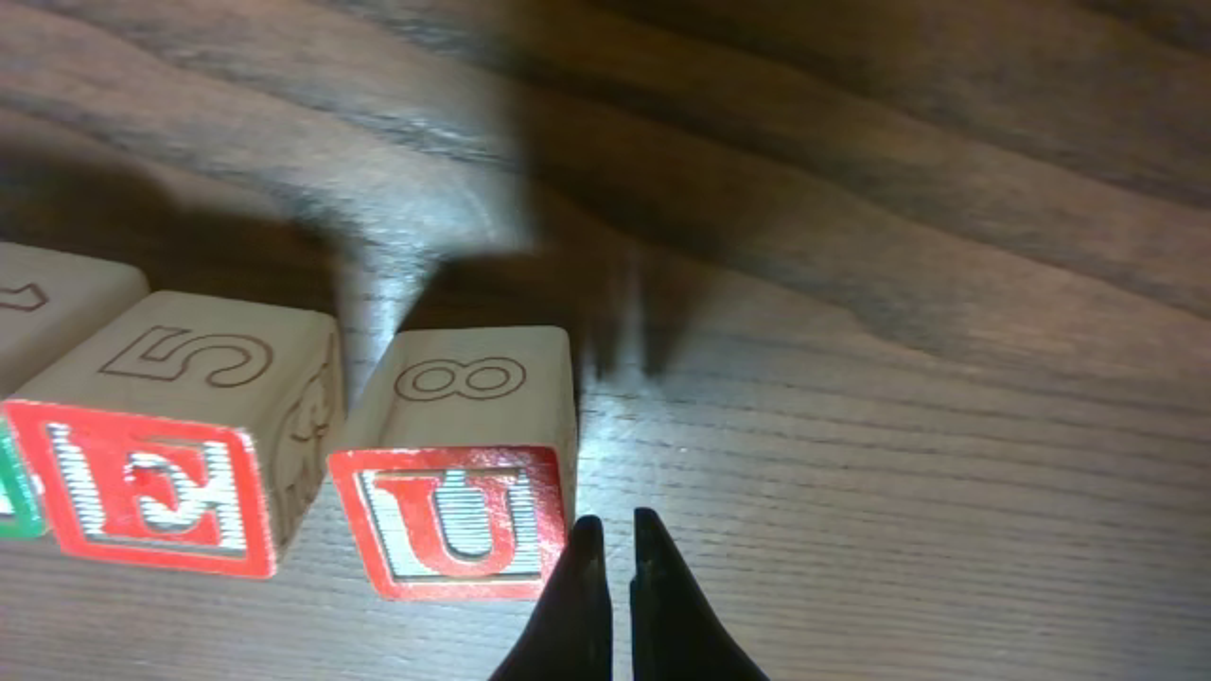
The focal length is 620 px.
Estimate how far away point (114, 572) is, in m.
0.136
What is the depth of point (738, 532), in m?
0.129
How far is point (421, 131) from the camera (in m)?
0.087
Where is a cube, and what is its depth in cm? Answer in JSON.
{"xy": [451, 464], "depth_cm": 7.9}
